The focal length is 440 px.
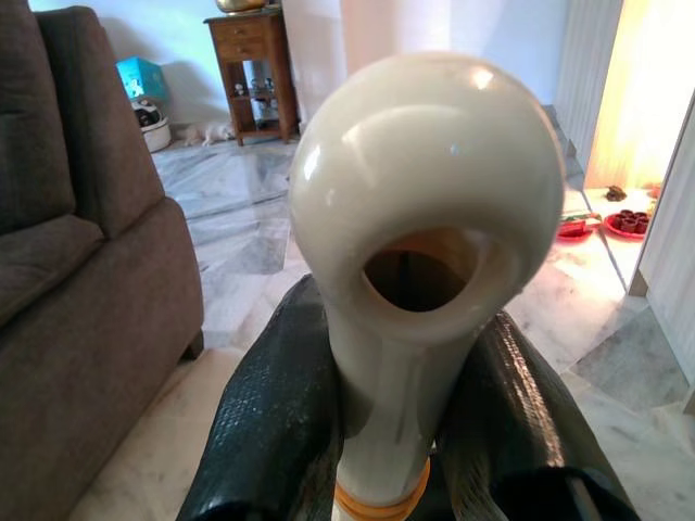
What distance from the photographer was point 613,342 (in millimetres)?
1101

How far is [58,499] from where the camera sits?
0.765 metres

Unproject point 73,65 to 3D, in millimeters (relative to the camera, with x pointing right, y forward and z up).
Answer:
(-501, 789, 347)

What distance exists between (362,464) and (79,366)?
86.7 cm

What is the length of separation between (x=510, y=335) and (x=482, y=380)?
0.036 feet

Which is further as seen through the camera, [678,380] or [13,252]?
[678,380]

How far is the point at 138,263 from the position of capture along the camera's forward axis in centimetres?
87.7

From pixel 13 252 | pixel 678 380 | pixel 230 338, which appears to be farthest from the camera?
pixel 230 338

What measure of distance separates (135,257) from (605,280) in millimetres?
1249

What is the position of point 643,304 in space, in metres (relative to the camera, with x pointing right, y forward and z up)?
(0.789, 1.196, -0.123)

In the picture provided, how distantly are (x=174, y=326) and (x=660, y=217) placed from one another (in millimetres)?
1204

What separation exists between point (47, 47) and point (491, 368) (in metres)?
0.981

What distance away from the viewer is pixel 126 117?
34.07 inches

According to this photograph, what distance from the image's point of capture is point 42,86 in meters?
0.757

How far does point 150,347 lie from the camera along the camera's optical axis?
3.058 ft

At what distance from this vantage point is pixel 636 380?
0.996 meters

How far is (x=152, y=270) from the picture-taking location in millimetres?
913

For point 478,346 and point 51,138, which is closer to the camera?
point 478,346

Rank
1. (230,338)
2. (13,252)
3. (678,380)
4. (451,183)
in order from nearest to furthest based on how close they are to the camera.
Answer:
1. (451,183)
2. (13,252)
3. (678,380)
4. (230,338)

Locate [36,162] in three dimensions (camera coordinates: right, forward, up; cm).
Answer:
(-55.1, 76.6, 16.9)

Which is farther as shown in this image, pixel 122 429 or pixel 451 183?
pixel 122 429

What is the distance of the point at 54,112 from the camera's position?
30.41 inches

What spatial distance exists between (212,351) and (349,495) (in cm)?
120.9
